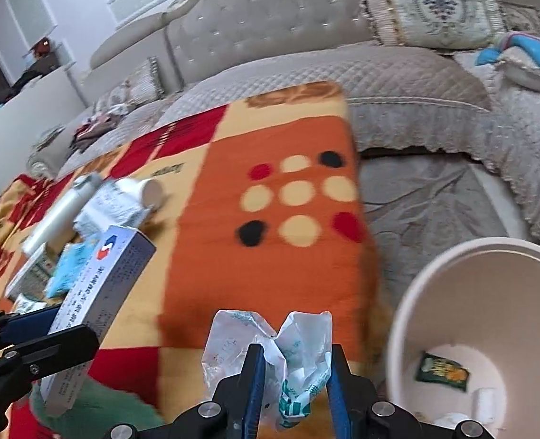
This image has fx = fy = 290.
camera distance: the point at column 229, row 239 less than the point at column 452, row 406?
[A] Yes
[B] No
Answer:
A
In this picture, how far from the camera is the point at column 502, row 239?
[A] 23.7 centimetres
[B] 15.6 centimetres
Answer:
A
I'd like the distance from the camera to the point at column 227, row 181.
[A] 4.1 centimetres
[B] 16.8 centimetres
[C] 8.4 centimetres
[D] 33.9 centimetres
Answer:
D
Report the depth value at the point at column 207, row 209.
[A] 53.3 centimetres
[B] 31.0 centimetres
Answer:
B
